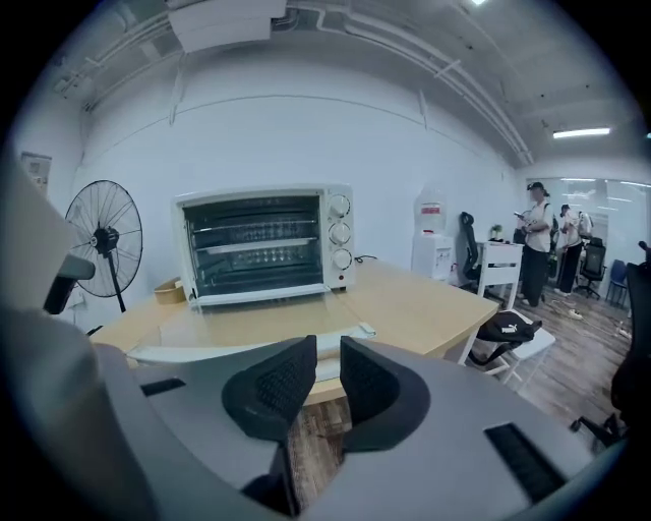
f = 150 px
[INFO] pixel of the oven: [265, 245]
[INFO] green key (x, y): Not in this picture.
[INFO] camera-to-point [423, 174] distance: 137.3 centimetres.
